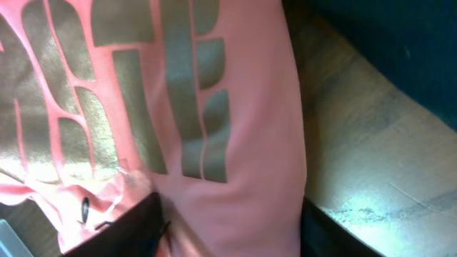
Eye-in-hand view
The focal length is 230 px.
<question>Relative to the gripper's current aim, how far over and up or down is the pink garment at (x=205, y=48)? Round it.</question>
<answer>left 1 cm; up 6 cm</answer>
